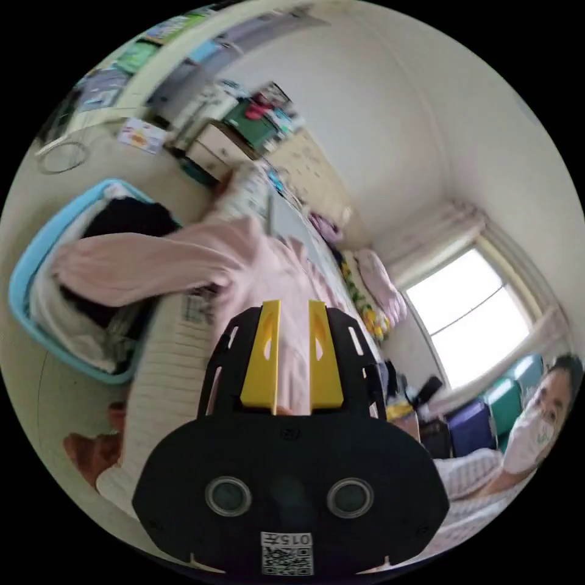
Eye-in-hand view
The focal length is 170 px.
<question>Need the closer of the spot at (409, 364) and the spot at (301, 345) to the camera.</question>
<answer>the spot at (301, 345)</answer>
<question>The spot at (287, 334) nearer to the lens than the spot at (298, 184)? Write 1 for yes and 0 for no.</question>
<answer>1</answer>
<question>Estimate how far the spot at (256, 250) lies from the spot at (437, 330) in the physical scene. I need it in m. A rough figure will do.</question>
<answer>2.4 m</answer>
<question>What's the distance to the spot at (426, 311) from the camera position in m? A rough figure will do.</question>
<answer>1.9 m</answer>
